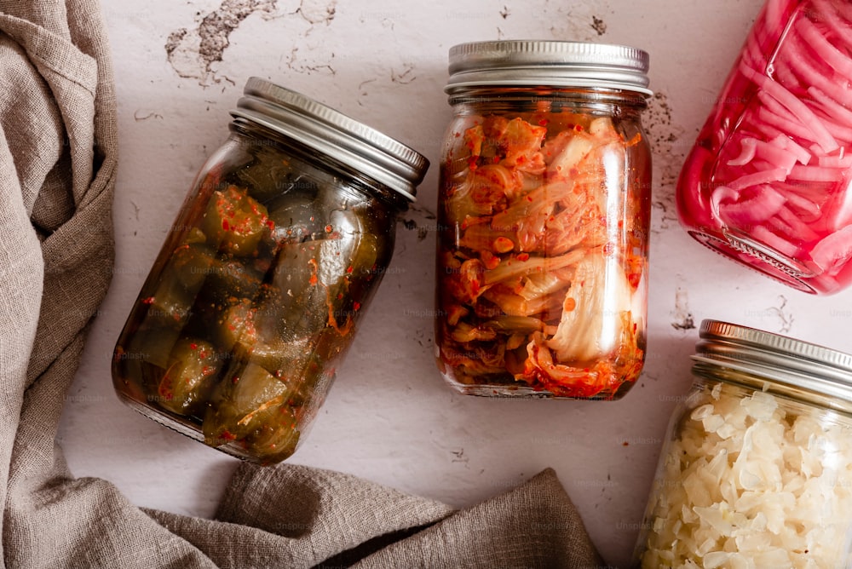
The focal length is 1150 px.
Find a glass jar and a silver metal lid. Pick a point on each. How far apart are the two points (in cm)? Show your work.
Glass jar: at (266, 275), depth ≈ 42.2 cm
Silver metal lid: at (548, 66), depth ≈ 41.7 cm
Gap across the image ≈ 12.7 cm
Depth gap = 42.2 − 41.7 = 0.5 cm
Distance = √(gap across the image² + depth gap²) = √(12.7² + 0.5²) = 12.7 cm
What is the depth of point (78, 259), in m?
0.466
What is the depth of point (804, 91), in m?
0.413
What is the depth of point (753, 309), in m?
0.479
